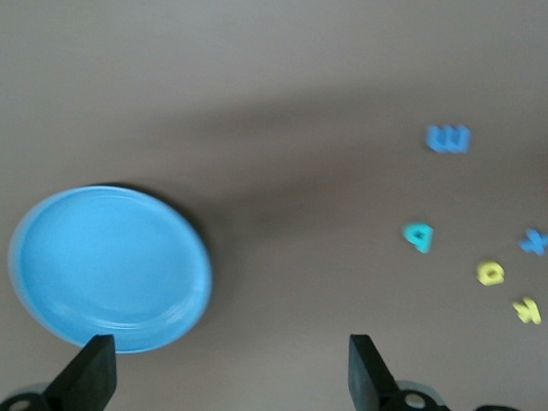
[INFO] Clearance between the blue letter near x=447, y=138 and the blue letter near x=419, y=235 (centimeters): 7.7 cm
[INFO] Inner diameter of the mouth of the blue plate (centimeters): 19.0 cm
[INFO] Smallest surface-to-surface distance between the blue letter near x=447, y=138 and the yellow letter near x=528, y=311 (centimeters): 20.6 cm
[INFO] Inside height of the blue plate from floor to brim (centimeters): 2.0 cm
